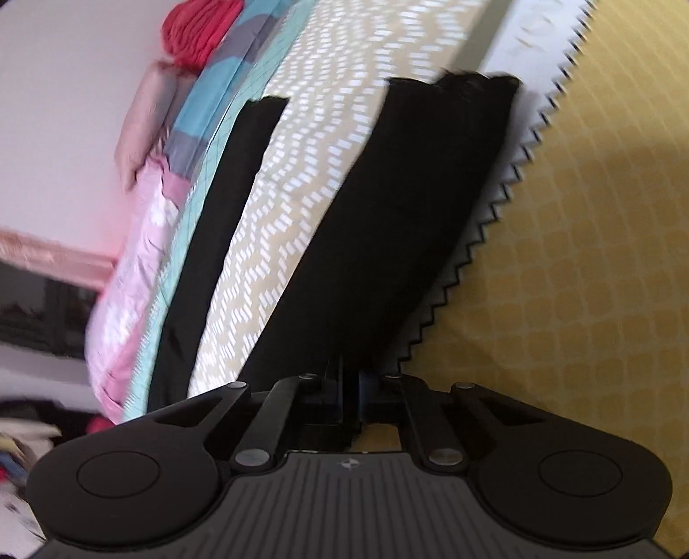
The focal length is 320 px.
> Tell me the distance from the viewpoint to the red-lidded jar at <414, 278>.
Not found.
> Find the pants and give the pixel.
<399, 242>
